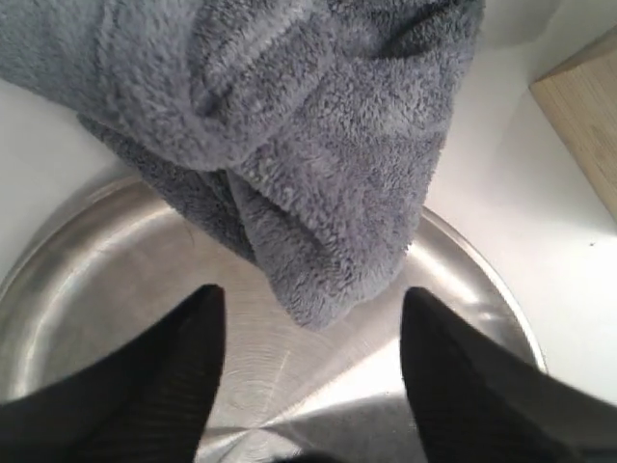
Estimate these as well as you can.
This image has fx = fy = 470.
[INFO] est. distance the plate seen at x=87, y=279 to point x=562, y=258: 21.3cm
[INFO] spatial distance point x=577, y=270 to point x=411, y=446: 10.9cm
[INFO] further back: point x=168, y=352 or point x=568, y=27: Point x=568, y=27
[INFO] distance camera to the plate seen at x=87, y=279: 21.9cm
